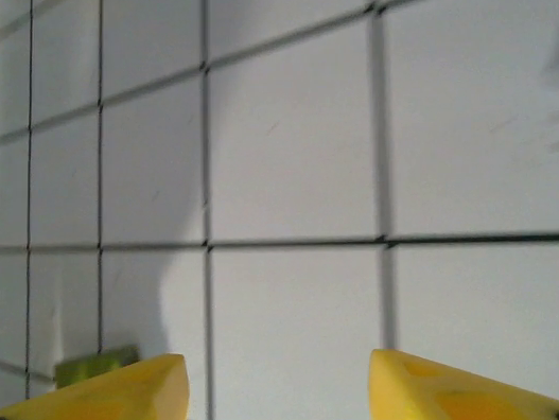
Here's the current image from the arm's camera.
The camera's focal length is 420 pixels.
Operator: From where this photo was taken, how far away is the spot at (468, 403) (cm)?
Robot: 7.0 centimeters, roughly.
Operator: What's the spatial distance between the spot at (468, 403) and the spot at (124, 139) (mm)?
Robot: I get 255 millimeters.
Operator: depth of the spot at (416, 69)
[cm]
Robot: Looks like 17.1 centimeters.
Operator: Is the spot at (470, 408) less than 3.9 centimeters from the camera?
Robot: Nope.
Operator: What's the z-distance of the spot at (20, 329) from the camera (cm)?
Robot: 33.6 centimeters or so.
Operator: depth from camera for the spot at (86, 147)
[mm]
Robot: I'd estimate 297 millimeters.
